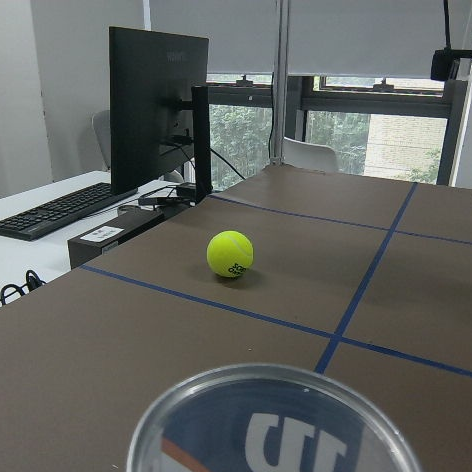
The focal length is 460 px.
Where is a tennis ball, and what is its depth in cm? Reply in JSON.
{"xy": [228, 254], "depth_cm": 65.9}
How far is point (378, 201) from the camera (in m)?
1.04
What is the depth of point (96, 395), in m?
0.45
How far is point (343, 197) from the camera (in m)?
1.06
